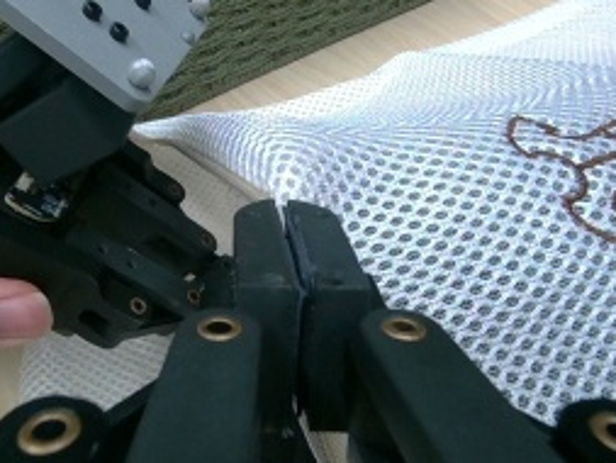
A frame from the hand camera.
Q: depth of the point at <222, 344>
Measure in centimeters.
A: 6.9 cm.
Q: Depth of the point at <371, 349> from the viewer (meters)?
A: Close to 0.072 m.
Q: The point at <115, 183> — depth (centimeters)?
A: Depth: 16.9 cm.
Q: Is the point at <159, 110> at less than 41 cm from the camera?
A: yes
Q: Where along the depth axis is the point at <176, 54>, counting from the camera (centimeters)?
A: It's about 12.6 cm away.
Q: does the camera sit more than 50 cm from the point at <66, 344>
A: no
